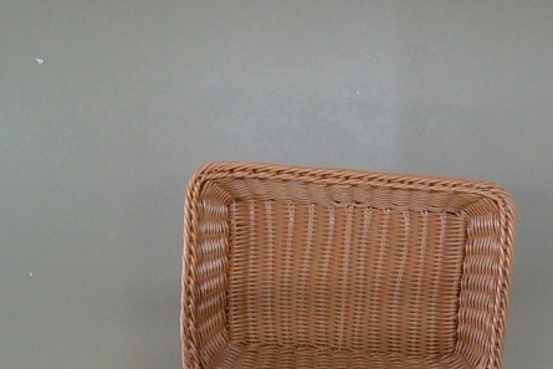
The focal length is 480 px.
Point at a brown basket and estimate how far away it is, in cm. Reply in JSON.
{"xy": [334, 282], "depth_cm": 56.3}
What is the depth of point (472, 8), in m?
0.54
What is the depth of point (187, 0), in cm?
53.3
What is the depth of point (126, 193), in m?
0.55
